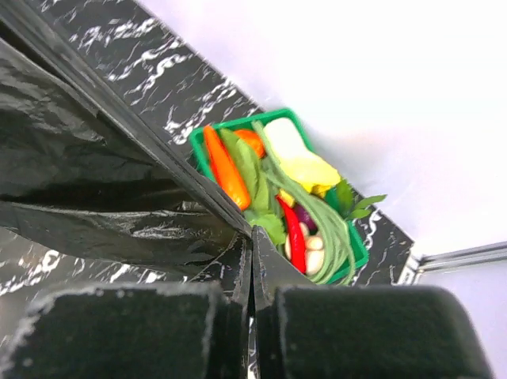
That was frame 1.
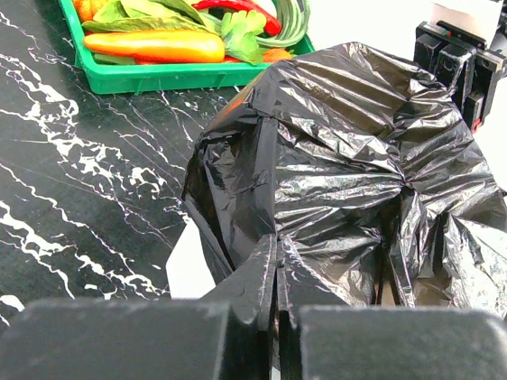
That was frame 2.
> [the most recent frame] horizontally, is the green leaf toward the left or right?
Left.
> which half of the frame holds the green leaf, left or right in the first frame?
Right.
